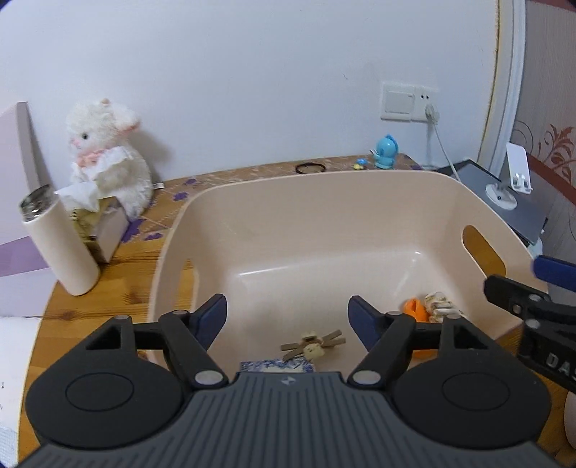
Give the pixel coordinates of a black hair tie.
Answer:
(311,167)

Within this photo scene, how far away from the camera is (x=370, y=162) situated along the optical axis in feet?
1.84

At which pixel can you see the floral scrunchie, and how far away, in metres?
(436, 307), 0.230 metres

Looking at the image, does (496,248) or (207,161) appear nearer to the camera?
(496,248)

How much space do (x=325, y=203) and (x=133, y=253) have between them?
0.954ft

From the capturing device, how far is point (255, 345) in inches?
9.91

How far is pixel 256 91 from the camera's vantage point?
1.518 ft

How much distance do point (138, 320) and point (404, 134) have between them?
2.154 ft

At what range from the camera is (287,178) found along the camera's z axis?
0.863 ft

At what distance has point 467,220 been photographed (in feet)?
0.81

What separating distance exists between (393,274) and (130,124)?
45.5 cm

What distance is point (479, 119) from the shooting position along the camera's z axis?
1.930 ft

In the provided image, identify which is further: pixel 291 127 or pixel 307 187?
pixel 291 127

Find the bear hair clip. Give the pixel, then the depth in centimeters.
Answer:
[312,345], 23.9 centimeters

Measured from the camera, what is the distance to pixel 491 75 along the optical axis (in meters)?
0.50

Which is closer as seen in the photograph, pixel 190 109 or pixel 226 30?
pixel 226 30

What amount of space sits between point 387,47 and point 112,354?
63.0 centimetres

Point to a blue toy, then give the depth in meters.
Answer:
[386,152], 0.510 meters

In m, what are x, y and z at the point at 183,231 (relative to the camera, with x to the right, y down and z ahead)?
(-0.091, -0.003, 0.221)

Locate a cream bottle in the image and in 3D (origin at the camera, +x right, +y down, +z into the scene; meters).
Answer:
[57, 244], at (-0.288, 0.011, 0.242)

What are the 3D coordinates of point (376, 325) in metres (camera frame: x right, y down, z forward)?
(0.039, 0.040, 0.110)

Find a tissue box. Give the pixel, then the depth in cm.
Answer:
(105,222), 34.3 cm

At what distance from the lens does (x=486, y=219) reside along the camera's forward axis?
0.723ft
